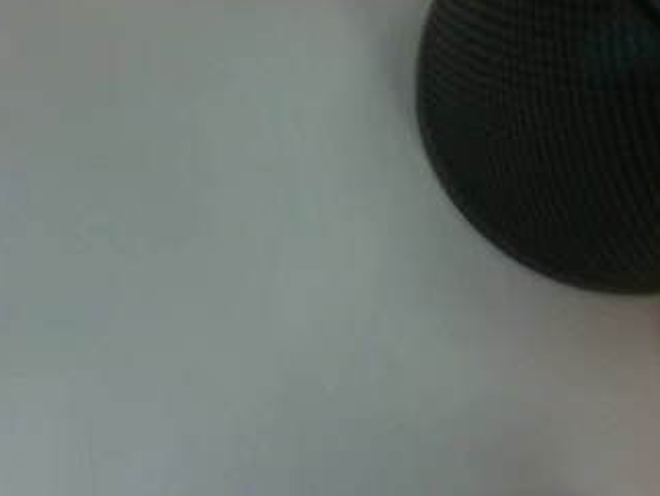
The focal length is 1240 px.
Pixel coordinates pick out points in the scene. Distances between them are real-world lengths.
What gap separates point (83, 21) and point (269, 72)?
0.036 m

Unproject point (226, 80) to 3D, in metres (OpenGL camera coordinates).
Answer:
(-0.019, 0.031, -0.233)

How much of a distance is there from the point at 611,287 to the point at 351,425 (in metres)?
0.052

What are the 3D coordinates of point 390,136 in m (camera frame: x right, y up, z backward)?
(0.011, 0.021, -0.233)

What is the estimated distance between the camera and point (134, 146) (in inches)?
9.05

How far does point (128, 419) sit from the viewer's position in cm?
22.0

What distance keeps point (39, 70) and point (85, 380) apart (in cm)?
5.8

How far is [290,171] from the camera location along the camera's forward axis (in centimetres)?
23.1

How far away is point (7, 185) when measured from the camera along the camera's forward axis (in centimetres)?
22.7

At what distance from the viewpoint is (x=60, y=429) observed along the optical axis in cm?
21.9

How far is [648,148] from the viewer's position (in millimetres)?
162

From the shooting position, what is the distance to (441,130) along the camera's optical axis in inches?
8.56

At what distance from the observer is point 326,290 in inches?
8.93

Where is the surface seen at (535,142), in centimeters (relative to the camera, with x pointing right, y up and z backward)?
(3.0, 1.5, -18.2)

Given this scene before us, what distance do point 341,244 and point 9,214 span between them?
0.061 m

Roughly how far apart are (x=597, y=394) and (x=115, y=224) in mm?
93

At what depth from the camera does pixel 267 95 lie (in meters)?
0.233

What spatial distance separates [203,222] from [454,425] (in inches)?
2.31
